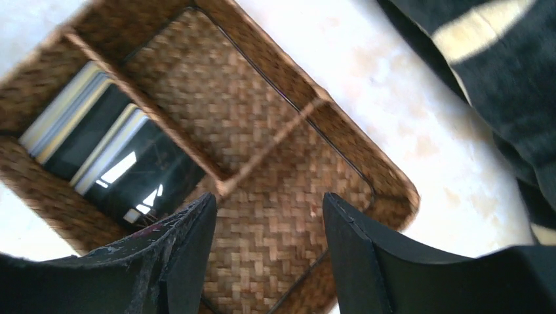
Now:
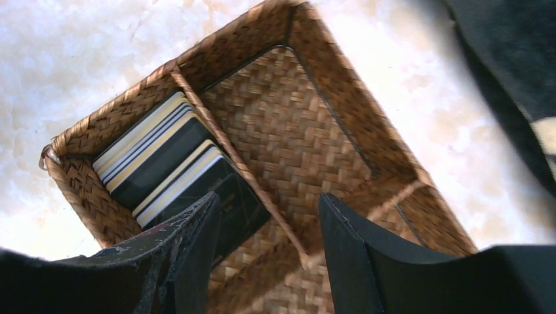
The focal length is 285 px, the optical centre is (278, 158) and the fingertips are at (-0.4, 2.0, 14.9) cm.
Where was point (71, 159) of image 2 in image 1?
out of view
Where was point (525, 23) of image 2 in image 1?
out of view
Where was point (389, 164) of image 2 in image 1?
[304, 97]
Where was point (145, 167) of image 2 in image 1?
[73, 136]
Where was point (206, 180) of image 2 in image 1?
[137, 142]
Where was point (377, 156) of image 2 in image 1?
[295, 93]
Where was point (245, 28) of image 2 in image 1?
out of view
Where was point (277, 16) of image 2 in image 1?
out of view
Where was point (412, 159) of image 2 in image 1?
[308, 79]
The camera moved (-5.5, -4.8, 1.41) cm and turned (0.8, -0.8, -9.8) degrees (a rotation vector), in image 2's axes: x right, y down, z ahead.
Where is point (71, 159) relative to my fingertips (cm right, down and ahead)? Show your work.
In image 1: out of view, so can't triangulate
Depth by eye ≈ 18.2 cm
Right of the camera ≈ -13.4 cm
Down from the camera ≈ 0.1 cm
From the fingertips = (right, down, depth) - fingertips = (-13.4, 0.1, 18.2) - (-0.4, 2.0, 14.9) = (-13.0, -1.9, 3.3) cm
If I closed now, would that point be between the fingertips? no
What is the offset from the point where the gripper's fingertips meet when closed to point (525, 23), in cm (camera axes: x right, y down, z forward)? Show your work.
In image 1: out of view, so can't triangulate
Depth by eye ≈ 19.4 cm
Right of the camera ≈ 17.1 cm
Down from the camera ≈ -9.4 cm
From the fingertips = (right, down, depth) - fingertips = (17.1, -9.4, 19.4) - (-0.4, 2.0, 14.9) = (17.5, -11.4, 4.5) cm
If I closed now, would that point be between the fingertips? no
